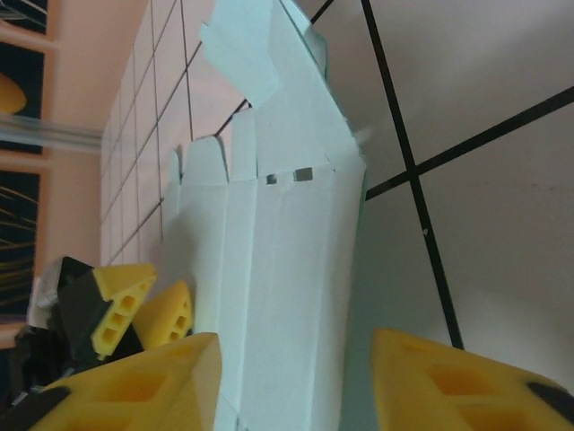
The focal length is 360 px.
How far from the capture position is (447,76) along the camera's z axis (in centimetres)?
11.9

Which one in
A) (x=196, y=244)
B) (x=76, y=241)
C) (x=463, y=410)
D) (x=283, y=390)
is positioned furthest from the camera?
(x=76, y=241)

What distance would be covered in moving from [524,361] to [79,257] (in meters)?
0.81

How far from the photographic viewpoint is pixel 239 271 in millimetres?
230

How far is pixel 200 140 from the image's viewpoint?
11.75 inches

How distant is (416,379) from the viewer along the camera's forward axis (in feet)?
0.21

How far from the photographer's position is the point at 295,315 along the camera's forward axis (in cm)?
17.7

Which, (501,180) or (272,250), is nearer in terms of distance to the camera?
(501,180)

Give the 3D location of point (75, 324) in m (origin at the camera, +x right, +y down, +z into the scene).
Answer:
(-0.132, 0.066, 0.220)

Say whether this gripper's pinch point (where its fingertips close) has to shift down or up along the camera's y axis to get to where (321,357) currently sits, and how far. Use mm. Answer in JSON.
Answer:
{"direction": "down", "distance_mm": 28}

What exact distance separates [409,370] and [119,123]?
653 mm

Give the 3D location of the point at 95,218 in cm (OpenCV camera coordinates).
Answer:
(-42.2, -0.1, 77.7)

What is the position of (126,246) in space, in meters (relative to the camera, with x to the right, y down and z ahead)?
(-0.231, 0.039, 0.511)

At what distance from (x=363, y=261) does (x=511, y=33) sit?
90 millimetres

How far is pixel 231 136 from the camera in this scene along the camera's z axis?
0.25 meters

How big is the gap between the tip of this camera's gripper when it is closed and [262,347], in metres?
0.12

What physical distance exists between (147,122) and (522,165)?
17.47 inches

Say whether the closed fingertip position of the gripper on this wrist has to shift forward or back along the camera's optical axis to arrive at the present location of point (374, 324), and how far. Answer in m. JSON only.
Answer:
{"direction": "forward", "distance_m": 0.047}

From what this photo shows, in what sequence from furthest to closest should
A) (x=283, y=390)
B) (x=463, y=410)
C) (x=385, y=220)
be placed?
(x=283, y=390)
(x=385, y=220)
(x=463, y=410)

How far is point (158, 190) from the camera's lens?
0.40 metres

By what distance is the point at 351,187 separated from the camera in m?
0.15

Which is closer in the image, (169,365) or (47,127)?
(169,365)

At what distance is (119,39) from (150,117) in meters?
0.24

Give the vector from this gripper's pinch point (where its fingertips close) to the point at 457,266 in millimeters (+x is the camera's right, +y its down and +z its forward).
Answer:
(53, -19, 20)

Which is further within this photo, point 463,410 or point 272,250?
point 272,250

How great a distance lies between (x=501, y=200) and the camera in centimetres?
10.3

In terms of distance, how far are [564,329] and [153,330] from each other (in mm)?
258
